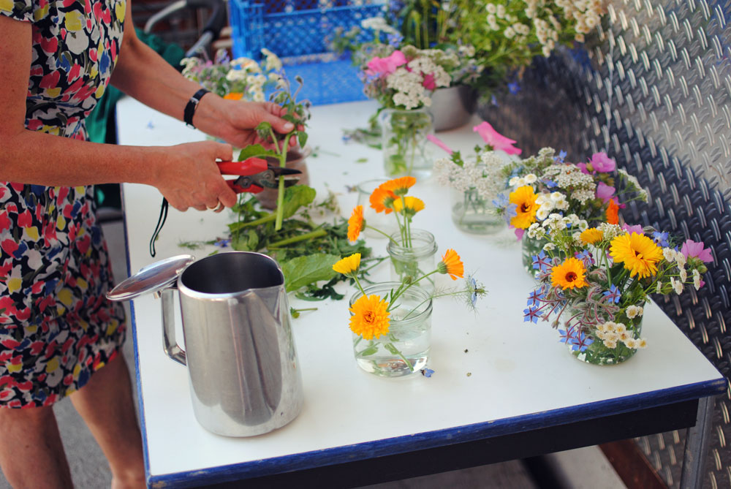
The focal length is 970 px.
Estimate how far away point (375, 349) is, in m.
1.081
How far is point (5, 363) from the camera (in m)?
1.298
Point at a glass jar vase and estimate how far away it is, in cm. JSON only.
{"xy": [399, 335], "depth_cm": 107.2}
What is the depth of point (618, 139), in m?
1.472
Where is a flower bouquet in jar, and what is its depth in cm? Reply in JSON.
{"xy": [607, 283], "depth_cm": 105.2}
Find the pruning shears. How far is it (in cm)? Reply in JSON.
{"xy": [255, 175], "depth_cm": 131.1}
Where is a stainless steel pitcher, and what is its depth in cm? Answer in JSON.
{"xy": [229, 338], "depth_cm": 95.9}
